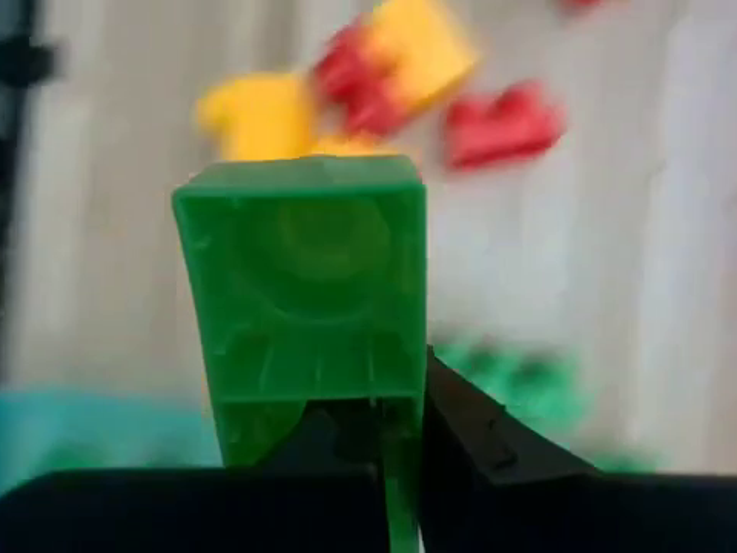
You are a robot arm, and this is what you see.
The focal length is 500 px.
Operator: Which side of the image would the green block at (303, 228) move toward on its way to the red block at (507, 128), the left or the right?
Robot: right
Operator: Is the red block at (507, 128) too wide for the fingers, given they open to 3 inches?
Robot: No
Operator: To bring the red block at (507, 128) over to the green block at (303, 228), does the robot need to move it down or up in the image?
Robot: down
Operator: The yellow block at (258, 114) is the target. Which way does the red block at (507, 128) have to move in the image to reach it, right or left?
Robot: left
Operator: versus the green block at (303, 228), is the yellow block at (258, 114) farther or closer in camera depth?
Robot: farther
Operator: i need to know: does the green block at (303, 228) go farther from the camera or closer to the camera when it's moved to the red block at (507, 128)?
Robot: farther
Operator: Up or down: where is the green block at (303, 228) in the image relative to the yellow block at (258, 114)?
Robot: down
